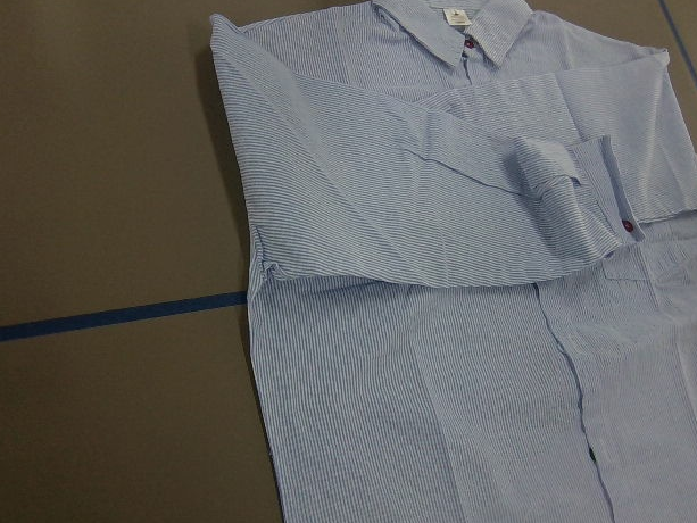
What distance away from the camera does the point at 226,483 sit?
353mm

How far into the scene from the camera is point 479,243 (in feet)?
1.564

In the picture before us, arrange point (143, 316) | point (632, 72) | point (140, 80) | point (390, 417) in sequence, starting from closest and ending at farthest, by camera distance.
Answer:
point (143, 316), point (390, 417), point (140, 80), point (632, 72)

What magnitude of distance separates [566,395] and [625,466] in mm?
80

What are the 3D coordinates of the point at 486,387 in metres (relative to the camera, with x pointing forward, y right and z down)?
(0.433, 0.113, 0.103)

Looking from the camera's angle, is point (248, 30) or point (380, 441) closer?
point (380, 441)

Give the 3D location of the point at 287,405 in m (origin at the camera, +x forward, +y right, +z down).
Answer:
(0.382, -0.044, 0.104)

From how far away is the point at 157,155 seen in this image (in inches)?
16.27

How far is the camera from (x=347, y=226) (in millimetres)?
435

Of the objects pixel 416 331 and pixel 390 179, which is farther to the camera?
pixel 390 179

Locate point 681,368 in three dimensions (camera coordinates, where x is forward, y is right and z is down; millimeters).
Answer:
(507, 320, 103)

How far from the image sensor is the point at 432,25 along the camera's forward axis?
0.547 meters

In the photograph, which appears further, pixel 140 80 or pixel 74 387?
pixel 140 80

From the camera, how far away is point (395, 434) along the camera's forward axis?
398mm

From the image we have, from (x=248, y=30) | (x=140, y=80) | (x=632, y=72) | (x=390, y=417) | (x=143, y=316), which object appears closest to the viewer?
(x=143, y=316)

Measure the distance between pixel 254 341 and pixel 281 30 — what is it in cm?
29.2

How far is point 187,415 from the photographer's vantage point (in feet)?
1.178

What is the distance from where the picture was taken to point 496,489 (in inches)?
16.05

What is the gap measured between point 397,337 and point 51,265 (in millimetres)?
257

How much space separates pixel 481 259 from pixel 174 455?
29.5 cm

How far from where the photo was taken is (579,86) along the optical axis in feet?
1.946

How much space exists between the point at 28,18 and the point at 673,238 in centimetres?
64.2

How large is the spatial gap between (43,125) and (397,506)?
0.382 metres
